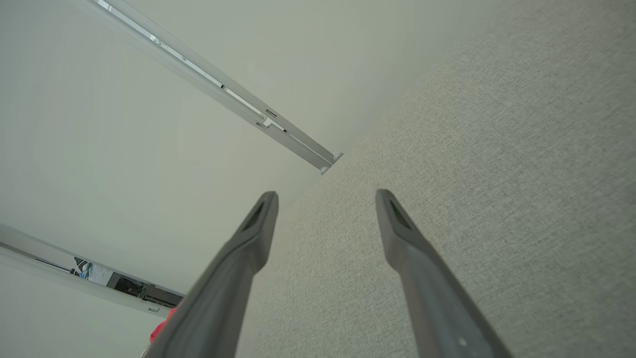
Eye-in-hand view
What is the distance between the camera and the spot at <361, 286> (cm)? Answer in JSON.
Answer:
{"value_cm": 24.0}
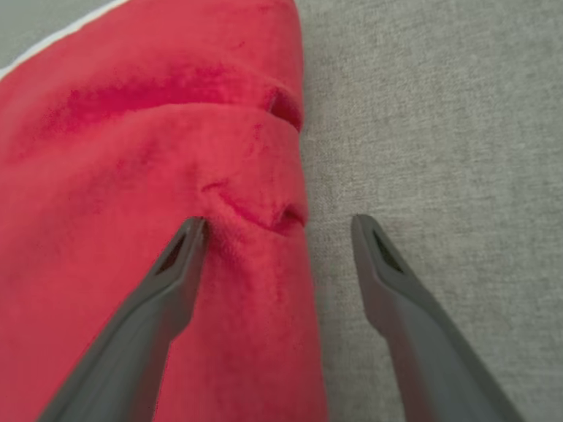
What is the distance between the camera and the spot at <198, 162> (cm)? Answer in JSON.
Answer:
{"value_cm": 10.2}
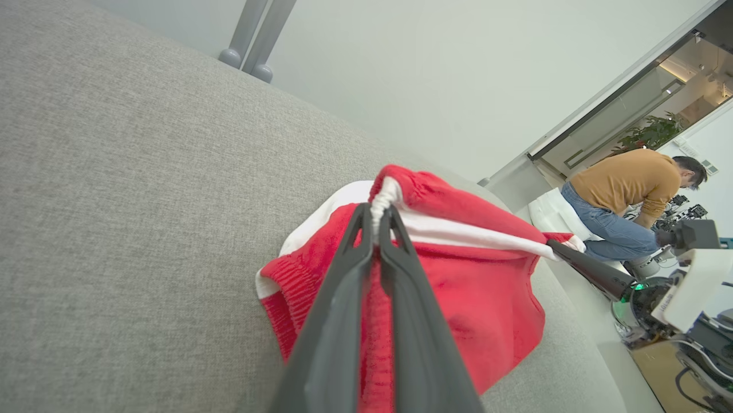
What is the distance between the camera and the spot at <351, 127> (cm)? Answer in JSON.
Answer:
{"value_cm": 37.4}
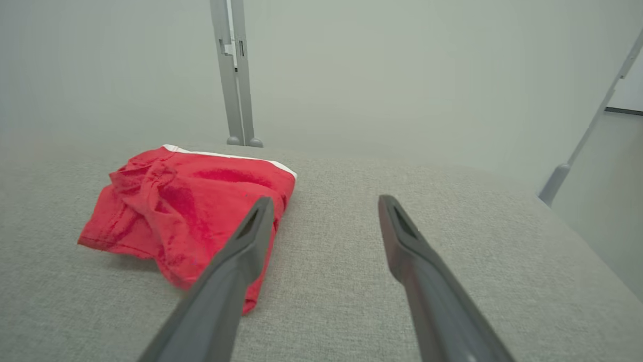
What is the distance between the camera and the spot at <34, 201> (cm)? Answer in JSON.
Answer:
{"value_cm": 28.8}
